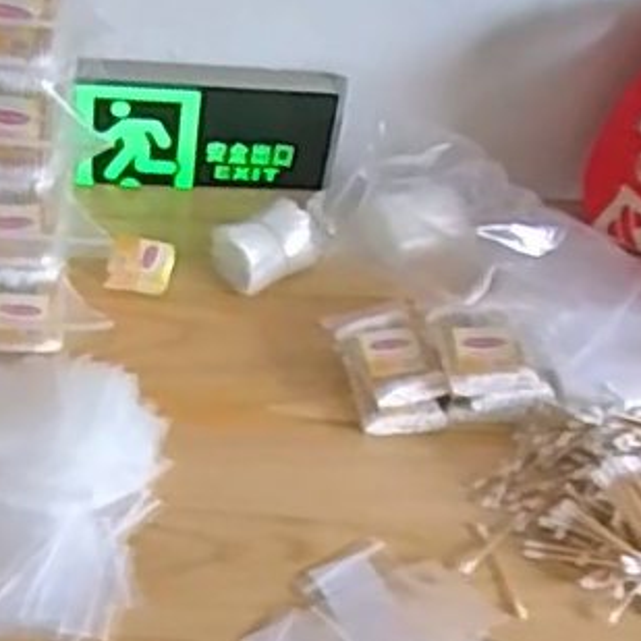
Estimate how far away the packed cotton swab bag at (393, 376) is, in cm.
86.3
